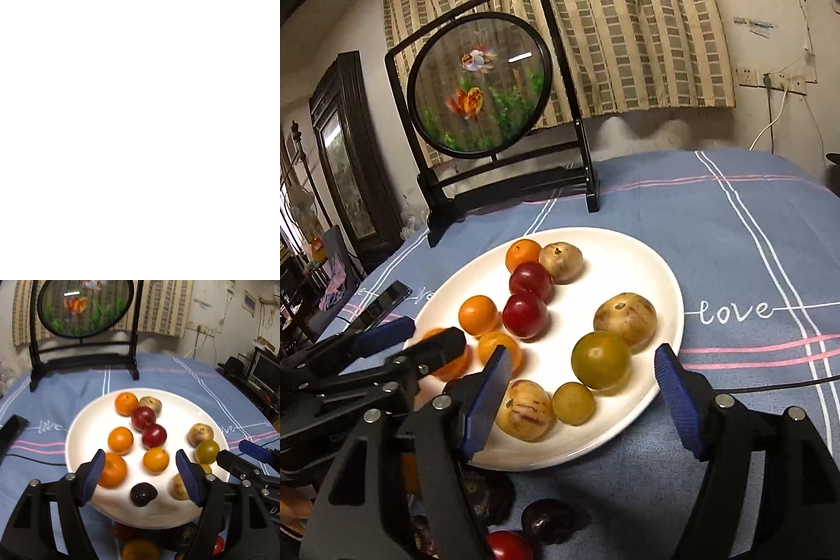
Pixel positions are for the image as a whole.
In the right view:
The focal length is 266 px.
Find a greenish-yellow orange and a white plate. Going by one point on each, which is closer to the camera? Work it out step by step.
Greenish-yellow orange: pixel (600, 360), depth ≈ 14.9 cm
White plate: pixel (632, 258), depth ≈ 24.7 cm
Depths: 14.9 < 24.7
Closer: greenish-yellow orange
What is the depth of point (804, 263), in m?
0.201
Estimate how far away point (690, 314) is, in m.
0.207
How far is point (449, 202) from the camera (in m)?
0.512
